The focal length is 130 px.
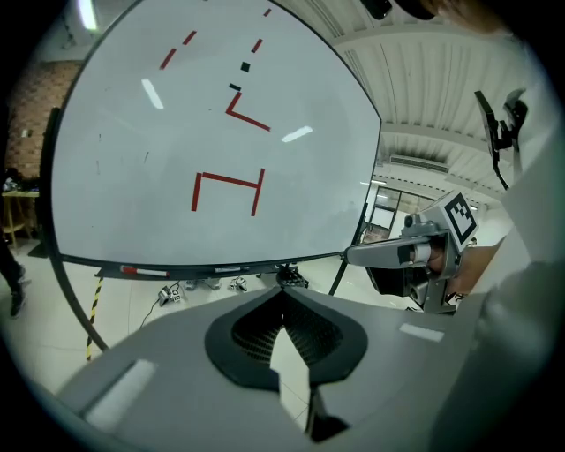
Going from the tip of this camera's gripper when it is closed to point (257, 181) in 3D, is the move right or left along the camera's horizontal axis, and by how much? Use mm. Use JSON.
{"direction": "left", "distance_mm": 72}

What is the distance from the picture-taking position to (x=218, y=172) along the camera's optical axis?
10.29 inches

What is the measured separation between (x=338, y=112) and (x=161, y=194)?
61.4cm

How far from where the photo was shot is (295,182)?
0.386 meters

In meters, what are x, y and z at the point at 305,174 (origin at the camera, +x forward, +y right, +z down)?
(0.399, 0.068, -0.159)

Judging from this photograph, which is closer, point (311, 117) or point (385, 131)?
point (311, 117)

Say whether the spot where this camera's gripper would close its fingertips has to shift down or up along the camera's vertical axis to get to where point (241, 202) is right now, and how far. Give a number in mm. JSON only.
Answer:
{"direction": "up", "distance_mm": 108}

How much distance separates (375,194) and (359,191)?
4.390 m

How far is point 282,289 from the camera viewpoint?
101 millimetres

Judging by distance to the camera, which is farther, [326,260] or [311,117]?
[326,260]

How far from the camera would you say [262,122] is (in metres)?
0.275

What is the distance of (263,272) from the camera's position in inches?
15.06

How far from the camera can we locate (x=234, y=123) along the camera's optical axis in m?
0.242

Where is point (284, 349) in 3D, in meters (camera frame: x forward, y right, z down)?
(0.654, 0.009, 0.777)

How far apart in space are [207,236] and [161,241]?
0.102m

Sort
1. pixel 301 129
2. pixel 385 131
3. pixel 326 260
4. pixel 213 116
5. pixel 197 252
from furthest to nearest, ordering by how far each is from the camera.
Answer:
pixel 326 260
pixel 385 131
pixel 301 129
pixel 197 252
pixel 213 116

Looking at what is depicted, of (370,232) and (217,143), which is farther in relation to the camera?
(370,232)

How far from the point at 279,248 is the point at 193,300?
4.183 ft

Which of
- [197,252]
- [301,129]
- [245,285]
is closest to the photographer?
[197,252]

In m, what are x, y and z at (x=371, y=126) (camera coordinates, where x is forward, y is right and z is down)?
(0.557, 0.486, -0.545)

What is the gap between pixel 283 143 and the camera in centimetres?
32.5

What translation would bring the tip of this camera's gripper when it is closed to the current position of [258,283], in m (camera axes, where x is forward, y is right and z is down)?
(1.459, -0.320, 0.682)

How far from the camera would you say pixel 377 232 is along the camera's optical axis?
12.706ft

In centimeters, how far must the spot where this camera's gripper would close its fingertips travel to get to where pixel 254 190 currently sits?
26.8

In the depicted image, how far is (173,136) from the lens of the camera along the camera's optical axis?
7.29 inches

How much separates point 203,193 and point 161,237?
0.135m

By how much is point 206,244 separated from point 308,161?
374mm
